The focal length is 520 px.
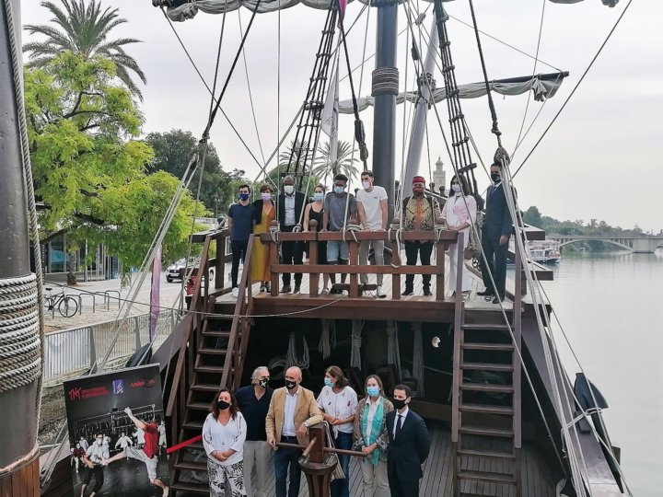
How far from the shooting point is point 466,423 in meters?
5.91

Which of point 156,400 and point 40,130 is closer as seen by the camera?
point 156,400

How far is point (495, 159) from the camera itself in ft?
17.7

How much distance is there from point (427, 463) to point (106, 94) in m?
11.0

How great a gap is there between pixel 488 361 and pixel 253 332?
10.1 feet

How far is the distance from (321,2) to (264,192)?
6.44 meters

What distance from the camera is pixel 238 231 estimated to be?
608 cm

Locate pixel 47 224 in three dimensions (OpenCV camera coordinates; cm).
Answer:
(-625, -54, 1138)

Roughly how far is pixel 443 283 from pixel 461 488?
1.95 m

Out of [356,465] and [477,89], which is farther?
[477,89]

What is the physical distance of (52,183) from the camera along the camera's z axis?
35.5 ft

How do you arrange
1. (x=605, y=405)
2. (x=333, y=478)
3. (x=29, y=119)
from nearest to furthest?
(x=333, y=478) → (x=605, y=405) → (x=29, y=119)

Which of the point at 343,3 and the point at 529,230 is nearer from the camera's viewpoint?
the point at 529,230

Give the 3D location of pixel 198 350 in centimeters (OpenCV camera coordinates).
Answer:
(-139, 106, 541)

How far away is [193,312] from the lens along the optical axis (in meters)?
5.24

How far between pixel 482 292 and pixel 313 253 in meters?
2.13

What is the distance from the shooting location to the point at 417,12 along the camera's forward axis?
8.94 meters

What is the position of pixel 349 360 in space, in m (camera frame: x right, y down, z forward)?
(0.25, 1.58, 7.32)

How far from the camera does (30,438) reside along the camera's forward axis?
5.95ft

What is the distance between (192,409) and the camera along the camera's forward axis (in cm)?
507

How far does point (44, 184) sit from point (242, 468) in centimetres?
931

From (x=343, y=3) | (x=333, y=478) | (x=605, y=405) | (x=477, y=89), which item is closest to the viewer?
(x=333, y=478)

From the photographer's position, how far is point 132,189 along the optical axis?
1223 centimetres
